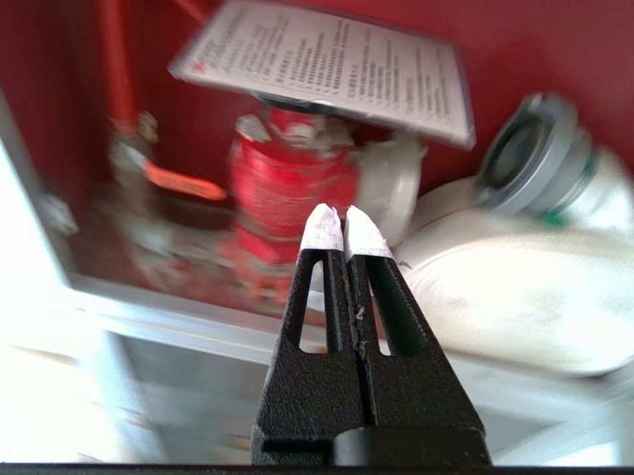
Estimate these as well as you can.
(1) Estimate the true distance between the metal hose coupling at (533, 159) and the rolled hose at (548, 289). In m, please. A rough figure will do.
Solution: 0.14 metres
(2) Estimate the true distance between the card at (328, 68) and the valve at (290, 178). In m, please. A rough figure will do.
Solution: 0.09 metres
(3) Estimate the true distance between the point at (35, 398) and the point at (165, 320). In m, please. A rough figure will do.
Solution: 1.11 metres
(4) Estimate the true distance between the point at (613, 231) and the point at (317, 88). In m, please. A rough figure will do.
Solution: 0.27 metres
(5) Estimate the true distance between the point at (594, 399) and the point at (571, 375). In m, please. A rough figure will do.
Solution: 0.03 metres
